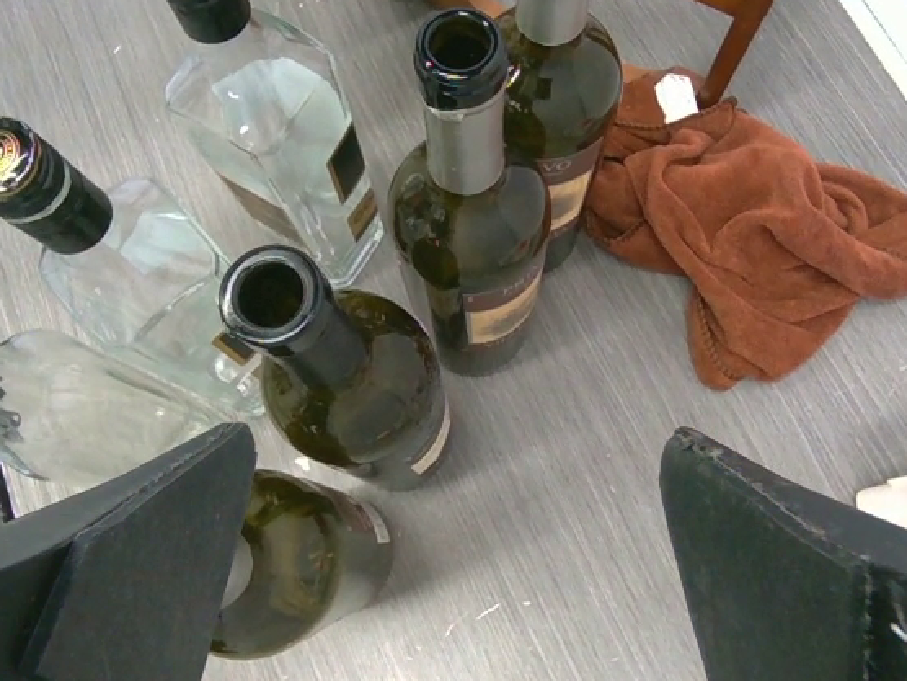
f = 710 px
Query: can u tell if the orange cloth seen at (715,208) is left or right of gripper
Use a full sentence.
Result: To reach the orange cloth seen at (715,208), the hand has to go right.
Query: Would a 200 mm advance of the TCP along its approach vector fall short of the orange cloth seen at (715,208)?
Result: yep
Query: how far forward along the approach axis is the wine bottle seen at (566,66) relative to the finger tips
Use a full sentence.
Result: For the fingertips to be even with the wine bottle seen at (566,66), the arm must advance 20.8 cm.
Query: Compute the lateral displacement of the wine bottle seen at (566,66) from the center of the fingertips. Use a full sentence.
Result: The horizontal offset in the image from the tool tip to the wine bottle seen at (566,66) is 4.8 cm to the right.
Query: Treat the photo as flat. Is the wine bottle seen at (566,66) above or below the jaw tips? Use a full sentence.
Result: The wine bottle seen at (566,66) appears above the jaw tips in the photo.
